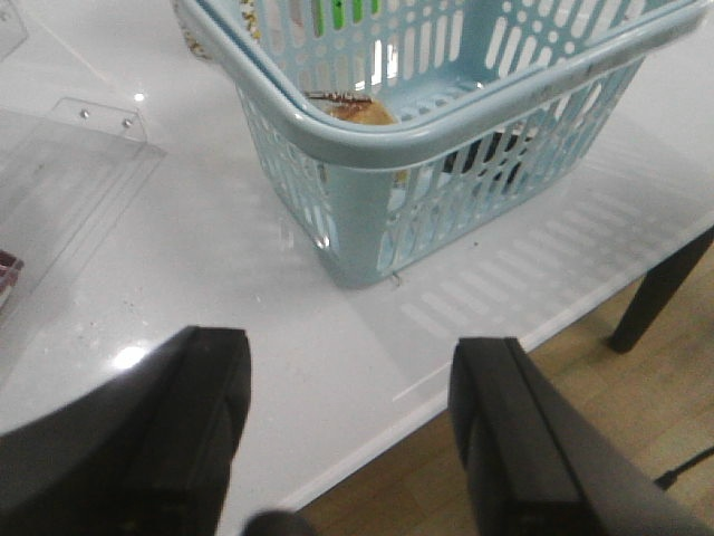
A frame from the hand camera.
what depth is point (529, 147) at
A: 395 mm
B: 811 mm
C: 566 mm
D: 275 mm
A

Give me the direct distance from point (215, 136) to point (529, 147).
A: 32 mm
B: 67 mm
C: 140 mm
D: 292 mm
D

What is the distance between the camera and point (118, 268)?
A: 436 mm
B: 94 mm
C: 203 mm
A

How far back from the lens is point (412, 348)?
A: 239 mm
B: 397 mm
B

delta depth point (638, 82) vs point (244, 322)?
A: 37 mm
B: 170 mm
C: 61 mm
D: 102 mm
B

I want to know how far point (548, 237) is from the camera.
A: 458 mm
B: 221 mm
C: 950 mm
A

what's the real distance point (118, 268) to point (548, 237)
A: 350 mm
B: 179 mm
A

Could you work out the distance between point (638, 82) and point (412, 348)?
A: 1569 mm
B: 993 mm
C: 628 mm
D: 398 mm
D

